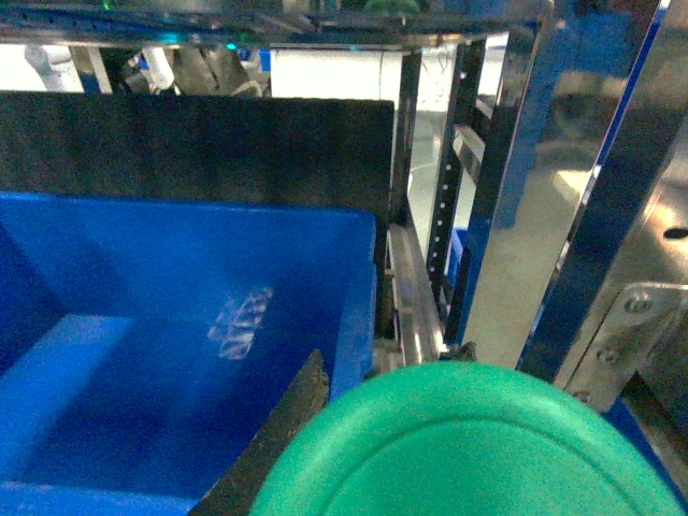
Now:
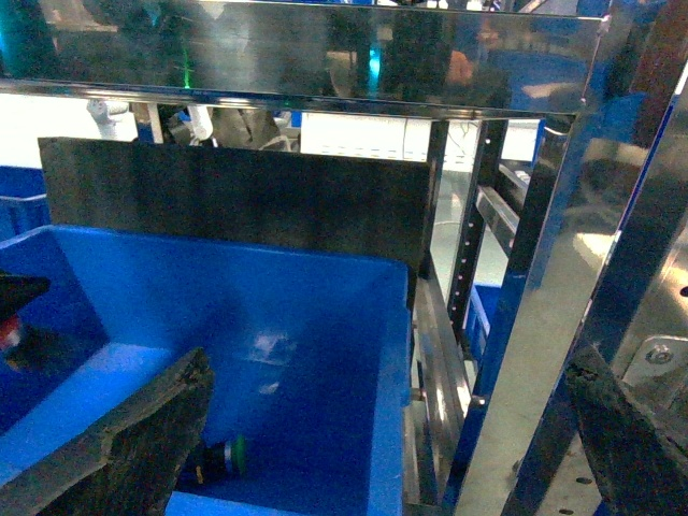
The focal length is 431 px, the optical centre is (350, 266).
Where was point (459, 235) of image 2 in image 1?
[437, 179]
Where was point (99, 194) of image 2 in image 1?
[31, 153]
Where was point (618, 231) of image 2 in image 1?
[596, 166]
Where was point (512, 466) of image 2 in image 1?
hidden
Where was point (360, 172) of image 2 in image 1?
[318, 115]
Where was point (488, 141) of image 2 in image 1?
[464, 75]
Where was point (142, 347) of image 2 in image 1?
[100, 318]
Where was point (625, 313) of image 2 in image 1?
[603, 258]
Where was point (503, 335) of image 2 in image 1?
[469, 288]
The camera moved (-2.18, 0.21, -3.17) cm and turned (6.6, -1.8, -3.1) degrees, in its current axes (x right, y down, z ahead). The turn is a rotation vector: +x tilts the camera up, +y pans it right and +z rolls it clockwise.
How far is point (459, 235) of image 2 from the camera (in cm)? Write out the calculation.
Same point in image 1: (437, 179)
Lens distortion: small
With the camera's turn undone = (437, 179) rotated by (-6.6, 1.8, 3.1) degrees = (453, 234)
Disparity in x = 453 − 459 = -6 px, too small to triangulate
Depth by eye ≈ 95.3 cm
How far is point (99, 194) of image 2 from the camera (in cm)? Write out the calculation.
Same point in image 1: (31, 153)
Lens distortion: small
With the camera's turn undone = (31, 153) rotated by (-6.6, 1.8, 3.1) degrees = (64, 191)
Disparity in x = 64 − 99 = -35 px
Pixels from centre = 64 − 350 = -286 px
Depth = (focal length × move right − pixels from centre × move ahead) / disparity = (431 × (-2.18) − (-286) × (-3.17)) / (-35) = (-939.58 − 906.62) / (-35) = -1846.2 / (-35) = 52.7 cm
